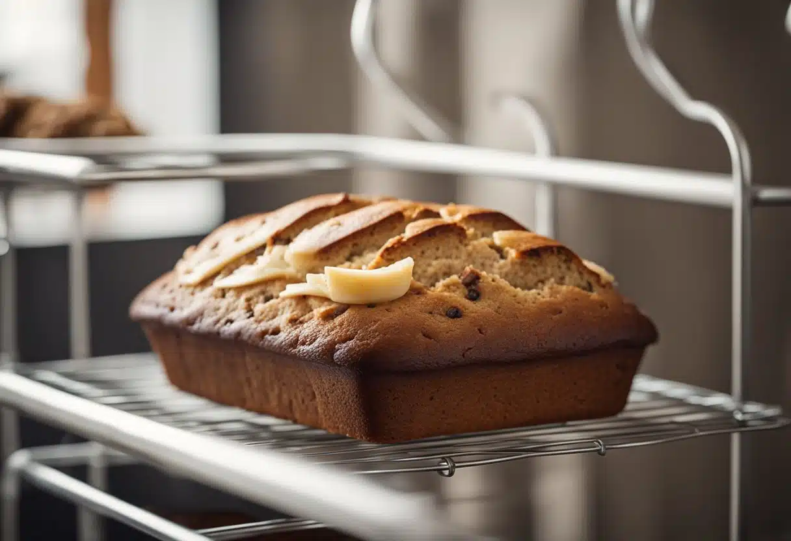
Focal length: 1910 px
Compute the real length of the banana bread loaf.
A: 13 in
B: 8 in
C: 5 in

B: 8 in

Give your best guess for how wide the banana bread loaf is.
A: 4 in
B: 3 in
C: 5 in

A: 4 in

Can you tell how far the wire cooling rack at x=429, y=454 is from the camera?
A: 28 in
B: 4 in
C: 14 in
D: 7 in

A: 28 in

